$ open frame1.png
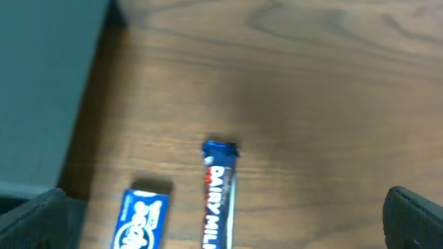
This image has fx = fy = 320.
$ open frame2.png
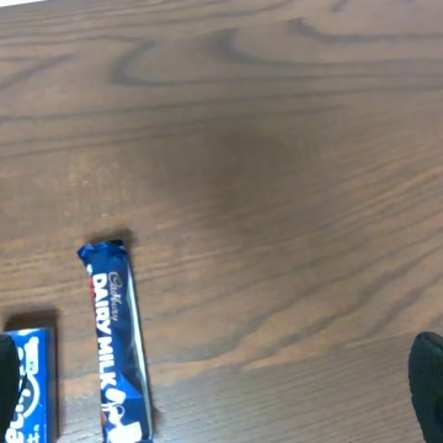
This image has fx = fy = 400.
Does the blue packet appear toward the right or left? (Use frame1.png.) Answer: left
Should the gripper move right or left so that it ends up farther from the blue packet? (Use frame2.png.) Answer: right
